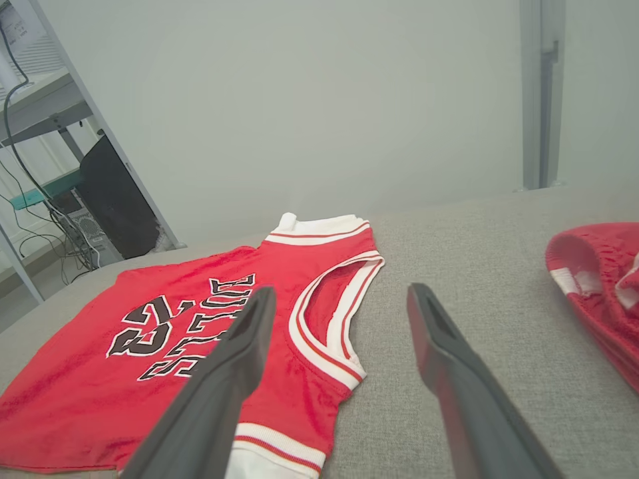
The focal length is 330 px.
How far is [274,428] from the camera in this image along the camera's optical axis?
20.7cm

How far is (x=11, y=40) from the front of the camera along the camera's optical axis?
3.081 feet

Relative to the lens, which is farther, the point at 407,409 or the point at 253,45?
the point at 253,45

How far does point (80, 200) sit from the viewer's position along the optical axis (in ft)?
4.07

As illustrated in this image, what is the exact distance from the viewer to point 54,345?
0.39 metres

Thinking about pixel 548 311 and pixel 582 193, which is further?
pixel 582 193

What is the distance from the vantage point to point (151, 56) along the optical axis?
2.394ft

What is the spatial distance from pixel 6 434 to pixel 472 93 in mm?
810

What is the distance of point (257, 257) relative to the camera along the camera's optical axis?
0.45 meters

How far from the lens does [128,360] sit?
1.089 ft

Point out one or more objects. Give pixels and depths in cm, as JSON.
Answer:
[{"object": "jersey", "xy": [178, 346], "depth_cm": 32.8}]

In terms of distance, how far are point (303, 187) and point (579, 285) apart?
0.67 meters

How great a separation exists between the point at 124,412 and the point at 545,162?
0.79m

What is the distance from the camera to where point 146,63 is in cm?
74.0

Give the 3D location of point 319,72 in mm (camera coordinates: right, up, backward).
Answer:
(0, 332, -682)

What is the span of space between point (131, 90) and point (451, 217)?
75.7 cm

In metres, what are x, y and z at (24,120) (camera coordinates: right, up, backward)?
(-0.831, 0.336, -0.970)

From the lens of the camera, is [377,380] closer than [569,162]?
Yes
